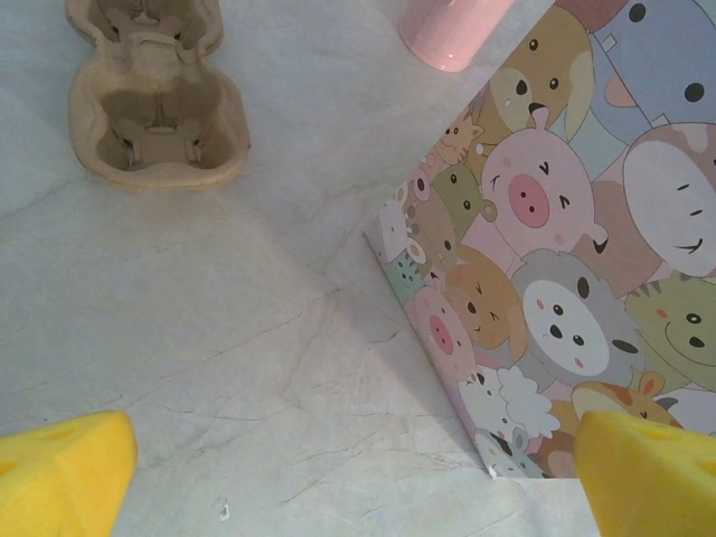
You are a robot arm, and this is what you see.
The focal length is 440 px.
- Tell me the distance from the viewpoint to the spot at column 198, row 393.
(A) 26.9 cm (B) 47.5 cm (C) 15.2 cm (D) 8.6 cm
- A
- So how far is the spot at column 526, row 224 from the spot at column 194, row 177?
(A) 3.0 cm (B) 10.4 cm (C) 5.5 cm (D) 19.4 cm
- D
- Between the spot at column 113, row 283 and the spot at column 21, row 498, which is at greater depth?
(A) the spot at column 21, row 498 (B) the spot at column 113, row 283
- B
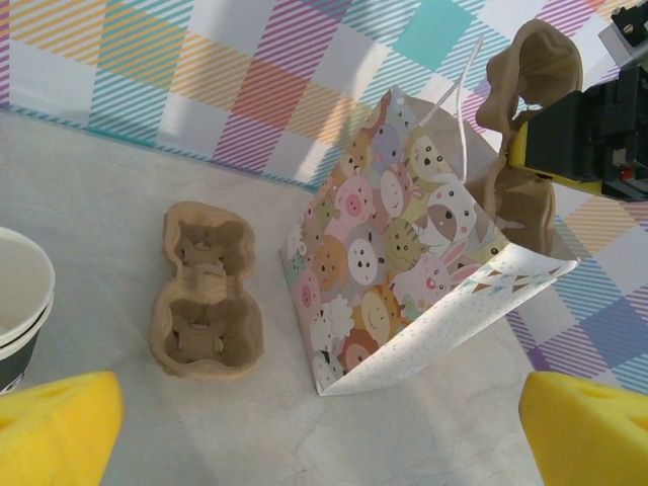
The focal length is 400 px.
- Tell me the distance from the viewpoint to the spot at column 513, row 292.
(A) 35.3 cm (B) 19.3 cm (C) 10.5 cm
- A
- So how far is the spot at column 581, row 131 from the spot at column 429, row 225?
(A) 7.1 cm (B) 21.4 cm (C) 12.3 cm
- C
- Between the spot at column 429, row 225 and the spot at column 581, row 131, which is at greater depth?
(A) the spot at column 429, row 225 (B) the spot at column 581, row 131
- A
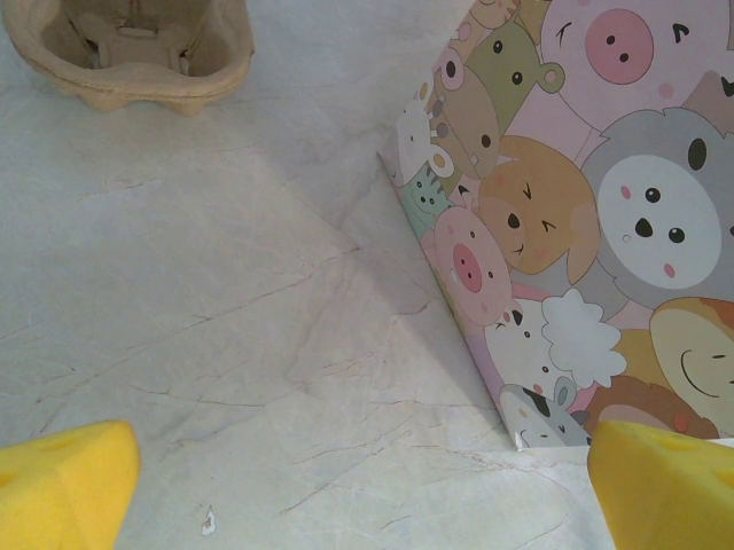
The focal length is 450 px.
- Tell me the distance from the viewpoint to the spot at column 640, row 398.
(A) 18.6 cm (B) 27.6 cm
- A
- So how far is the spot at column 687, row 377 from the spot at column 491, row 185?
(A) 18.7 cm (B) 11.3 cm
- B
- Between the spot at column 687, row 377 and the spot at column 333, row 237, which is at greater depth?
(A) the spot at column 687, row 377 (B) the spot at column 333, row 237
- B
